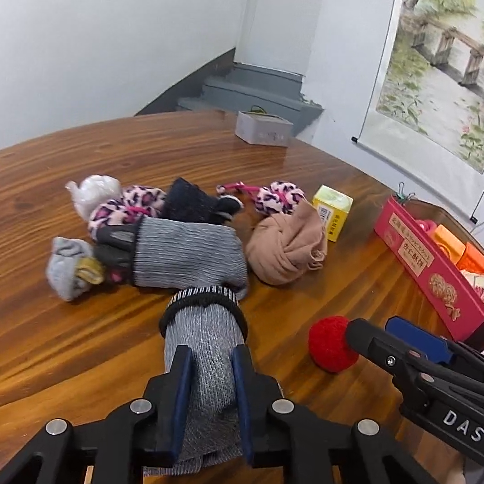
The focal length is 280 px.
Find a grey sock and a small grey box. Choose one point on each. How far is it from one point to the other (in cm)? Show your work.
Grey sock: pixel (174, 253), depth ≈ 19.3 cm
Small grey box: pixel (257, 129), depth ≈ 51.9 cm
Offset across the image ≈ 32.4 cm
Depth offset = 51.9 - 19.3 = 32.6 cm
Total distance = √(offset across the image² + depth offset²) = √(32.4² + 32.6²) = 46.0 cm
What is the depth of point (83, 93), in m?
1.31
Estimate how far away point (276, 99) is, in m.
1.35
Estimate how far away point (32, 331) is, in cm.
17.9
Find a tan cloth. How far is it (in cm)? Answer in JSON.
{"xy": [287, 245], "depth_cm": 21.0}
